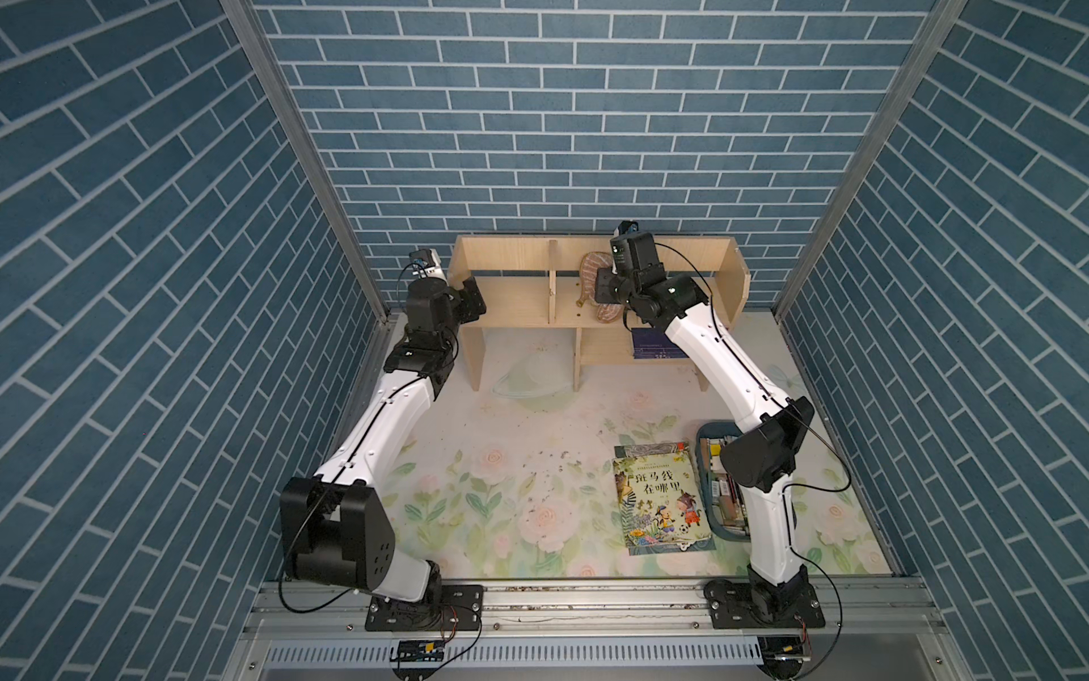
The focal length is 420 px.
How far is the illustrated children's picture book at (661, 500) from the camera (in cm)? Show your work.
Edges: (619, 507), (703, 494)
True span ≈ 17.8 cm
Span in the image = √((703 − 619)² + (507 − 494)²) = 85 px
Depth = focal length × true span ÷ span in the image = 420 × 17.8 ÷ 85 = 88.0 cm
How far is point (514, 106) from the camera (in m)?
0.839
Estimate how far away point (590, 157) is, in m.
0.922
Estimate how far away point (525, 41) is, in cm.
75.3
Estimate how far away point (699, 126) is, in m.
0.868
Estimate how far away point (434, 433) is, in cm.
97.8
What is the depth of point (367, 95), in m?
0.824
